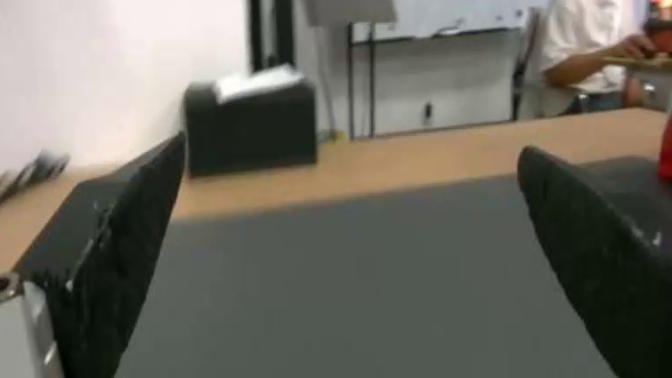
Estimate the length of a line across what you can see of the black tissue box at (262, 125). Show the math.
True size ≈ 18.7 cm
Edges: (187, 131), (315, 122)
Apparent size = √((315 - 187)² + (131 - 122)²) = 128 px
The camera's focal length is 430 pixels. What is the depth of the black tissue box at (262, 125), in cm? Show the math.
Distance from the camera = focal length · true size / apparent size = 430 · 18.7 / 128 = 62.8 cm
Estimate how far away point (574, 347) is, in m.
0.305
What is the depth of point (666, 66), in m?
1.510
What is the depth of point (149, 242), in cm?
11.0
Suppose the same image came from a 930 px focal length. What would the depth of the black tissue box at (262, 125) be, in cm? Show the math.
Distance from the camera = focal length · true size / apparent size = 930 · 18.7 / 128 = 135.9 cm
